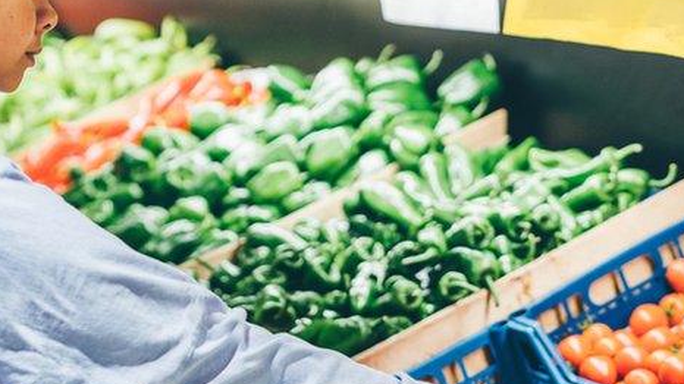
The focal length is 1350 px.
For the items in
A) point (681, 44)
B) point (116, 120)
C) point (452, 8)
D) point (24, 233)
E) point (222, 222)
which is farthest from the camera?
point (116, 120)

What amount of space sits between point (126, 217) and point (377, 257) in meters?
0.81

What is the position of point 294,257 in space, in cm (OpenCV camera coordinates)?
(-11, 15, 311)

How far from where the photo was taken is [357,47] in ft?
14.0

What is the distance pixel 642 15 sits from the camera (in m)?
2.42

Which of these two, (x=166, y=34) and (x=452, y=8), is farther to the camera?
(x=166, y=34)

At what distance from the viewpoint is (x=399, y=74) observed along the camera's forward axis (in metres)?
3.92

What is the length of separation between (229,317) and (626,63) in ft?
6.47

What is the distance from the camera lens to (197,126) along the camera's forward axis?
4264 mm

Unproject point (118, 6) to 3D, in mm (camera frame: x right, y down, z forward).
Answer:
(-922, -766, 5513)

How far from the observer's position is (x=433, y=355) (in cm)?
274

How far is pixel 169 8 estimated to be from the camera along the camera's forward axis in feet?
17.1

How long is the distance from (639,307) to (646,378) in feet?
1.15

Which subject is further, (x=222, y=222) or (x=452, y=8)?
(x=222, y=222)

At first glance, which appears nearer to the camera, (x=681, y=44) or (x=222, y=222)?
(x=681, y=44)

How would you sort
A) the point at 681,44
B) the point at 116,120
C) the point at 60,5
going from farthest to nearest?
1. the point at 60,5
2. the point at 116,120
3. the point at 681,44

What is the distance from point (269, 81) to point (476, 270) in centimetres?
170

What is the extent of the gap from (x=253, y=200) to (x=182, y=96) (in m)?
1.03

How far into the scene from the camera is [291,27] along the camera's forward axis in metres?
4.53

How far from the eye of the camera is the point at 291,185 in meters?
3.65

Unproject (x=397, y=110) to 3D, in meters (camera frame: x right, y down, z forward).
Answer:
(0.15, -0.23, 3.78)

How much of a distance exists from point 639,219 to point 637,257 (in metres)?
0.08

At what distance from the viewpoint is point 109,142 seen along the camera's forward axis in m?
4.39
